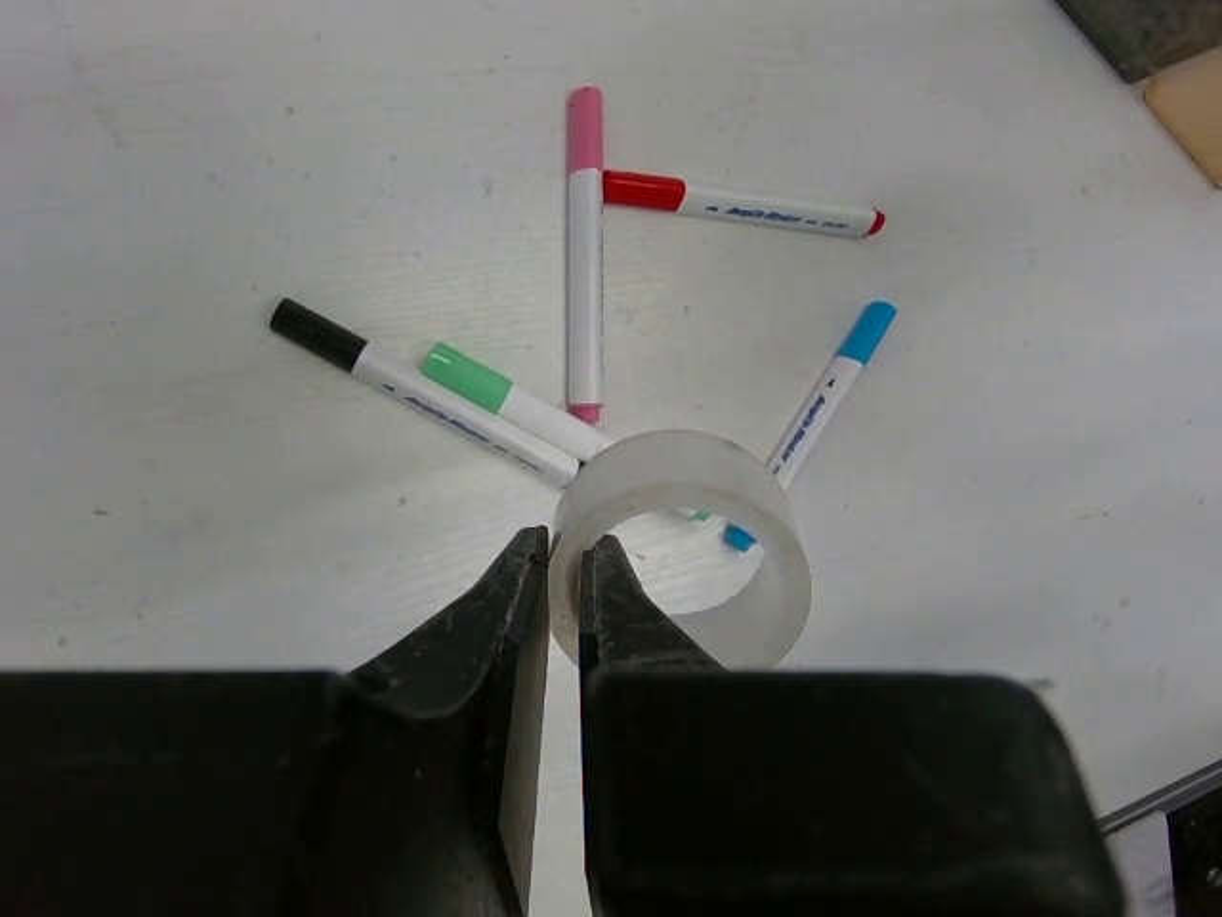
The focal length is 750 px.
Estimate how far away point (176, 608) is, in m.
0.248
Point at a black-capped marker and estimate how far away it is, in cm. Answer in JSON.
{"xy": [365, 362], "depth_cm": 25.3}
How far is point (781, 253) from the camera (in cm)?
30.9
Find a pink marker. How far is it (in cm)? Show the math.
Location: (587, 251)
Endpoints: (584, 86), (584, 419)
Apparent span = 419 − 86 = 333 px
Actual span ≈ 12.2 cm
Depth = focal length × actual span ÷ apparent span = 750 × 12.2 ÷ 333 = 27.5 cm
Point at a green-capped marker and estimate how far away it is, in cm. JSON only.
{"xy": [501, 402], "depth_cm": 26.6}
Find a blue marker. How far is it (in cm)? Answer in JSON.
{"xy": [825, 402], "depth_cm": 31.2}
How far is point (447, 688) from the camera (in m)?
0.073
